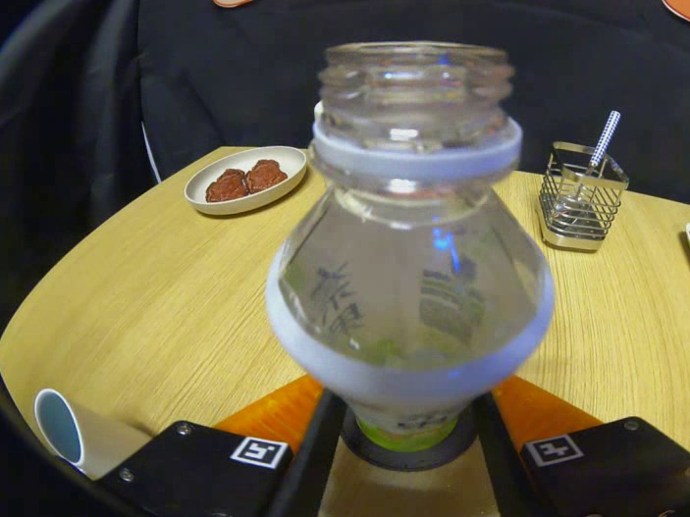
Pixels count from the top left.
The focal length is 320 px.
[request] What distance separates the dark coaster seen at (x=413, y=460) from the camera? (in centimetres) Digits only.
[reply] 14.8
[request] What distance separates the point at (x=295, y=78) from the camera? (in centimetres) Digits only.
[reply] 55.3
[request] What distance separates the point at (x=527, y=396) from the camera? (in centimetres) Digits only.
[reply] 9.9
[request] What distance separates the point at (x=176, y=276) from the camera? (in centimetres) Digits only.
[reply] 34.2
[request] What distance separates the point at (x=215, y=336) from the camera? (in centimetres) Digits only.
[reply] 27.0
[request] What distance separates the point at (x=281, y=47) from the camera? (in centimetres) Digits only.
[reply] 51.0
